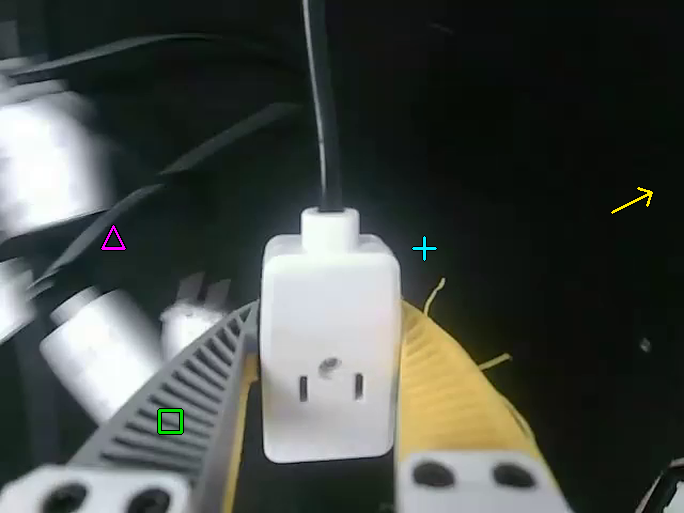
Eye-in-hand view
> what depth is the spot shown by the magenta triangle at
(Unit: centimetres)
23.2 cm
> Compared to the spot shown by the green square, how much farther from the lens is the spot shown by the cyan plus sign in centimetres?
14.9 cm
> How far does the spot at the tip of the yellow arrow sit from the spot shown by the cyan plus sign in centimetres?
11.0 cm
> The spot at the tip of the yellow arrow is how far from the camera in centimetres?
23.2 cm
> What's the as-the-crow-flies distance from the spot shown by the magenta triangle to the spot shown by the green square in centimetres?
16.8 cm
